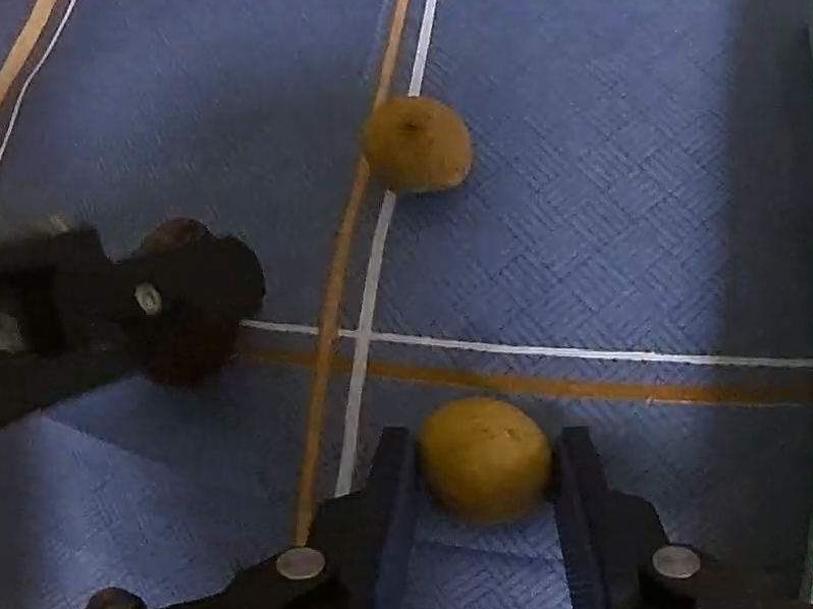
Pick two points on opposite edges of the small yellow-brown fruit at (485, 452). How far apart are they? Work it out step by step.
Actual size ≈ 2.5 cm
Edge pixels: (475, 397), (498, 523)
Size in the image = √((498 - 475)² + (523 - 397)²) = 128 px
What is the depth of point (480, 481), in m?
0.110
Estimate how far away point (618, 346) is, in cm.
13.0
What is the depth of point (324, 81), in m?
0.175
